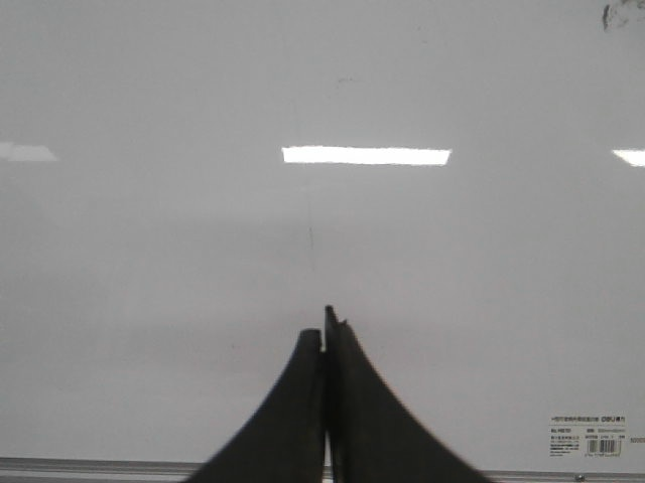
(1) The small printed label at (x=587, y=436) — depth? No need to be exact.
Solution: 33 cm
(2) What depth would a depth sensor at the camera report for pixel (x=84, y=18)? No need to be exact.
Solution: 30 cm
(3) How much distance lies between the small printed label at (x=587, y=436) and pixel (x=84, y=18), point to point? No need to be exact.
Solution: 41 cm
